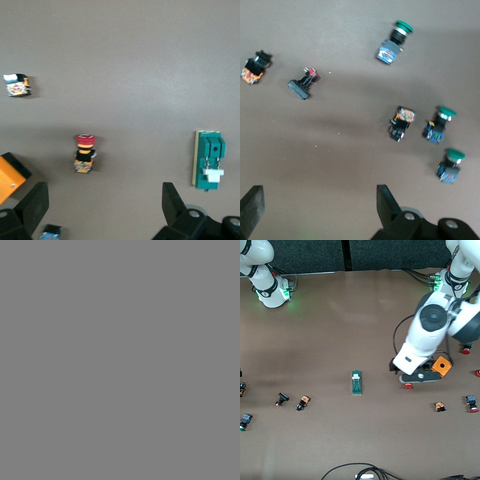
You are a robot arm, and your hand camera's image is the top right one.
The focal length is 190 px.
Advance the TCP 360 millimetres along its approach direction: would it remain short of the green-capped buttons near (x=437, y=128)?
Answer: no
If the end effector should aim straight at the green-capped buttons near (x=437, y=128), what in-plane move is needed? (in mm) Leave out the unit. Count right and down as positive.
Answer: (+241, -14)
